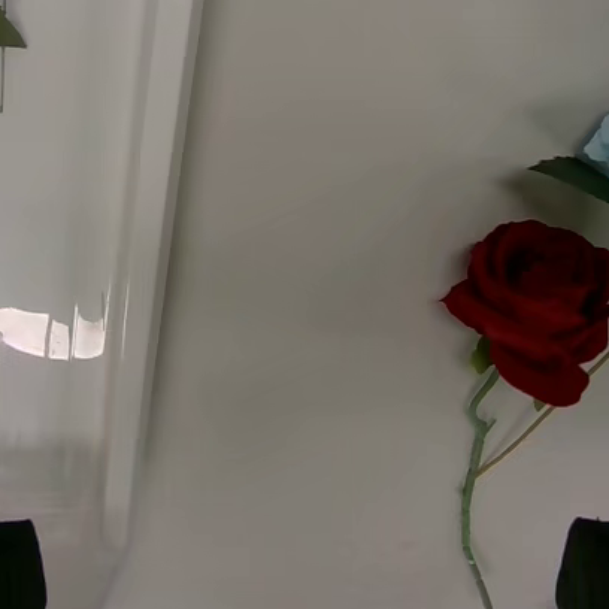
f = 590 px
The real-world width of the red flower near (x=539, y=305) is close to 7.6 centimetres.
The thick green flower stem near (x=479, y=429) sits 38.0 centimetres from the camera.
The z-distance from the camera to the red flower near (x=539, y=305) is 27.6 centimetres.
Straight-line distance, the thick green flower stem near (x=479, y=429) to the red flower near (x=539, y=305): 13.8 centimetres.
